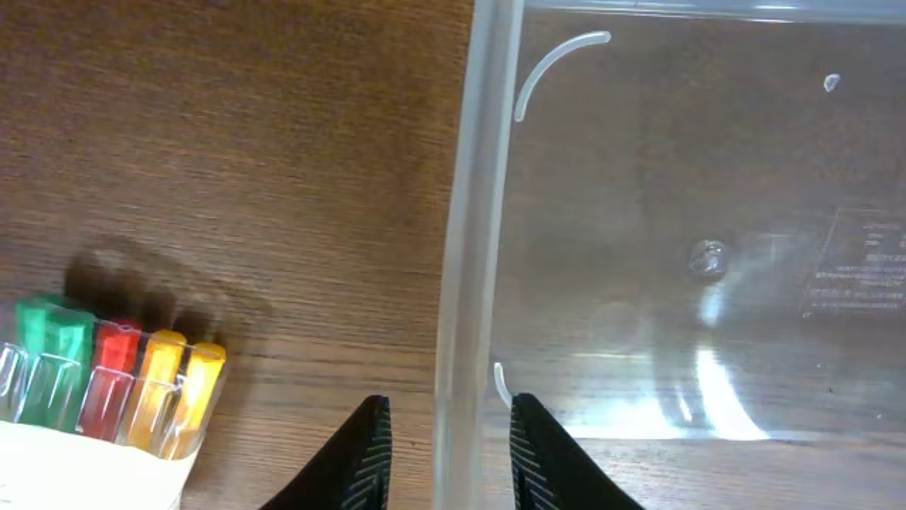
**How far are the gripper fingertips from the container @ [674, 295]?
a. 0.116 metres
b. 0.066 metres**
a

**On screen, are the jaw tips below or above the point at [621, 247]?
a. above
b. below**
b

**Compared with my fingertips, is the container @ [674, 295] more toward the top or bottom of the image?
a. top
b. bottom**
a

